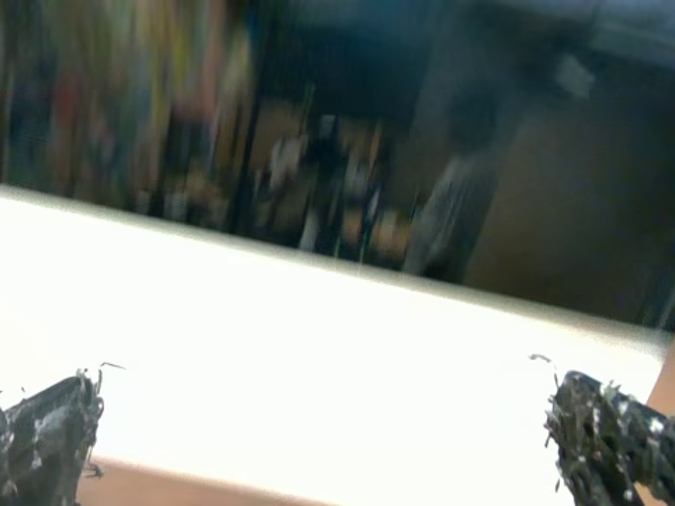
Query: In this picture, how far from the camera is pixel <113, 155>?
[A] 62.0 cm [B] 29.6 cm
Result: [A] 62.0 cm
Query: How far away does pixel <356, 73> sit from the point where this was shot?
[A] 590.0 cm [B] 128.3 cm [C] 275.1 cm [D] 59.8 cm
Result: [D] 59.8 cm
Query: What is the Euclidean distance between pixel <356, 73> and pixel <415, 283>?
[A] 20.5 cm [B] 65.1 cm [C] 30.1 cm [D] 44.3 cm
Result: [C] 30.1 cm
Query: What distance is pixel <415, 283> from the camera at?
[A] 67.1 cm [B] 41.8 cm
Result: [A] 67.1 cm
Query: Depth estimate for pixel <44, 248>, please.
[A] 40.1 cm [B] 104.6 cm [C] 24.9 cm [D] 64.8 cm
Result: [D] 64.8 cm
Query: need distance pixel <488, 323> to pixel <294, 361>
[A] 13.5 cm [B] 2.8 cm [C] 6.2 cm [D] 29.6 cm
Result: [D] 29.6 cm
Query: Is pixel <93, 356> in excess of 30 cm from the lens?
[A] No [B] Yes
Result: [B] Yes
